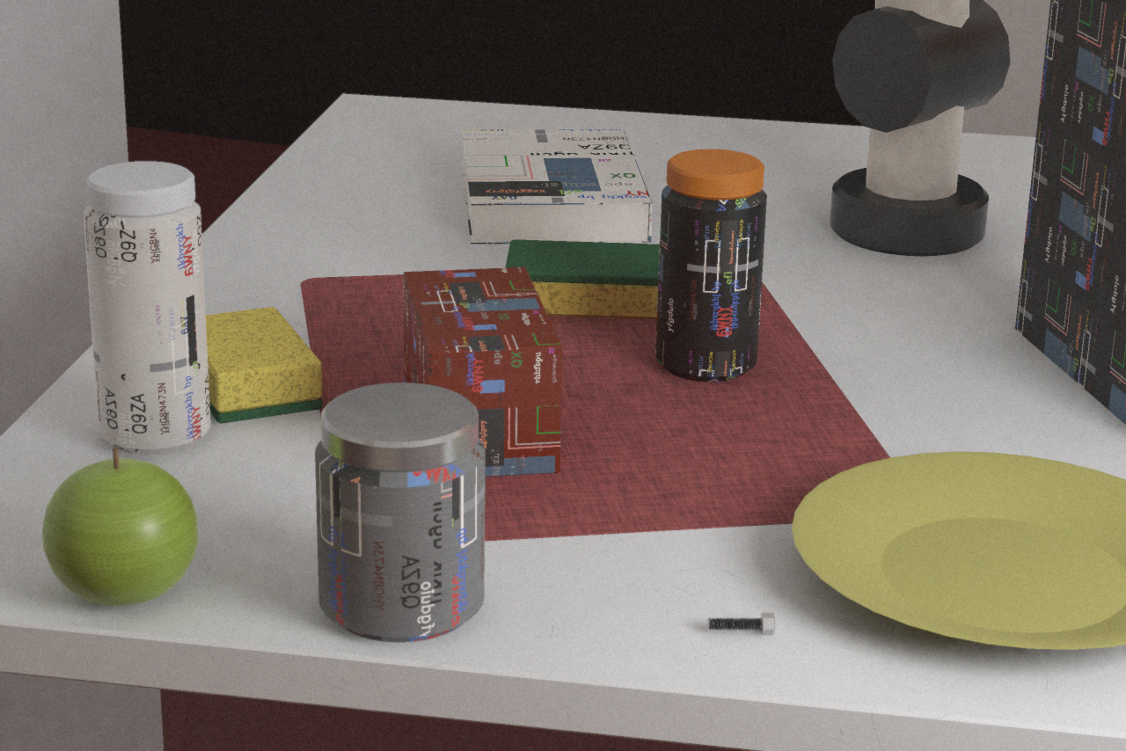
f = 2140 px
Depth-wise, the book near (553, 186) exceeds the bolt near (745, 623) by 0.54 m.
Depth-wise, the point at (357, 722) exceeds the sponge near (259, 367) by 1.36 m.
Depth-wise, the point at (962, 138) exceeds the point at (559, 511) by 0.67 m.
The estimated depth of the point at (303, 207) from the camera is 1.59 m.
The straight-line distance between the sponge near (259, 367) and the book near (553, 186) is 0.39 m.
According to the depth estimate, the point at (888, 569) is 1.06 m from the camera.
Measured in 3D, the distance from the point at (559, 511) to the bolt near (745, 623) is 0.15 m.
